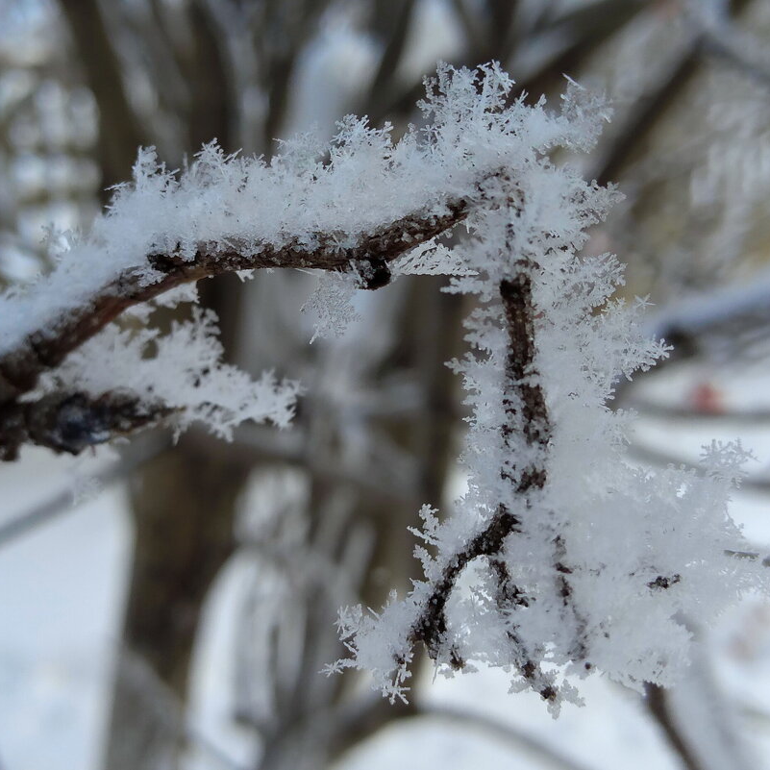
**The small side branch at pixel [525, 485] is how far from the camera?
A) 5.5 centimeters
B) 11.1 centimeters**
B

